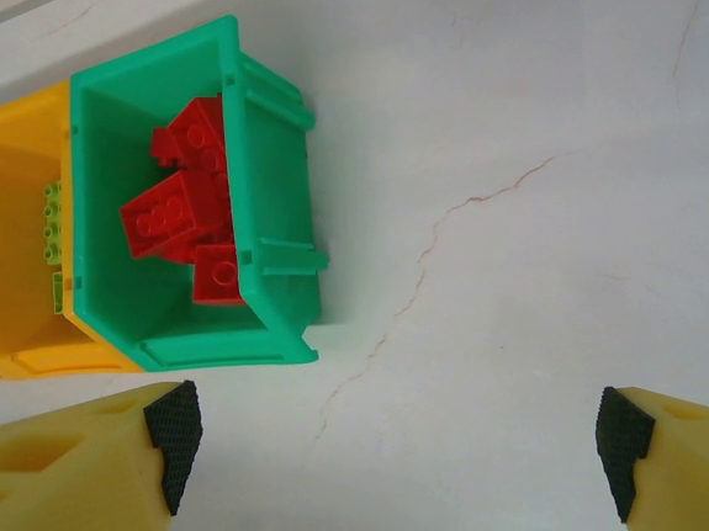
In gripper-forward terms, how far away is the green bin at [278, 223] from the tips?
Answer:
16.0cm in the pointing direction.
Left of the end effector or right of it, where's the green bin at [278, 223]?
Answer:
The answer is left.
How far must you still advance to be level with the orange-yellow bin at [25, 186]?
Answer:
26.2cm ahead.
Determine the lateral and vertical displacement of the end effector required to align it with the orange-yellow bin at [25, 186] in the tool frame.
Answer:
Go 27.6cm left and 5.5cm down.
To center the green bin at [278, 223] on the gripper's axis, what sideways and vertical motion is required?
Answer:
Shift 6.3cm left and 3.6cm down.
